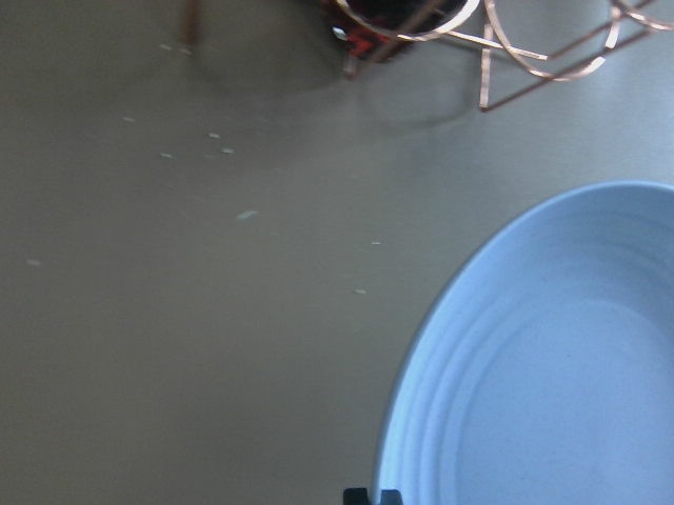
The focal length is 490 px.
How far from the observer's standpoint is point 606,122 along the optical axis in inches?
13.21

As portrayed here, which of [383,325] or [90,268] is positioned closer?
[90,268]

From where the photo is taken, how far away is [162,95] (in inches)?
9.58

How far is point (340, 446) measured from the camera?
26.5 cm

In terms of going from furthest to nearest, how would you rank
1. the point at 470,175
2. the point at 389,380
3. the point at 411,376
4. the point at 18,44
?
the point at 470,175 → the point at 389,380 → the point at 18,44 → the point at 411,376

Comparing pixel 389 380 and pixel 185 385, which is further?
pixel 389 380

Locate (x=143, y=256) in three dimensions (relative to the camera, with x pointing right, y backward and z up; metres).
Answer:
(-0.094, -0.237, 0.000)

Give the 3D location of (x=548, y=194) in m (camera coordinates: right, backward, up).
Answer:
(0.136, -0.317, 0.040)

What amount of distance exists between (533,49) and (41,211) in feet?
0.99

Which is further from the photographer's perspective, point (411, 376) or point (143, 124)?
point (143, 124)

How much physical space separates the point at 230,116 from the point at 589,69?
246 mm

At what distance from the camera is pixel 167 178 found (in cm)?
24.2

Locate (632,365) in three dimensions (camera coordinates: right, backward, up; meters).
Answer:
(0.127, -0.210, -0.047)

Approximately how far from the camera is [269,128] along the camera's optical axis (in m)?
0.26

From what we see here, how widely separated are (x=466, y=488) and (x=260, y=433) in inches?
4.36

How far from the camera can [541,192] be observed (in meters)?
0.32

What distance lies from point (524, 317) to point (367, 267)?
10.1 cm

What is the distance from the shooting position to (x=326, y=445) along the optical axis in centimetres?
26.3

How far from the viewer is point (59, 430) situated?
22.1 centimetres

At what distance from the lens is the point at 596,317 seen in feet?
0.68

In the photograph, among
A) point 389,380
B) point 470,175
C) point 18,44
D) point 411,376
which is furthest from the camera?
point 470,175

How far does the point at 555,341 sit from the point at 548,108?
0.608ft

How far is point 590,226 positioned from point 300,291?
0.14m
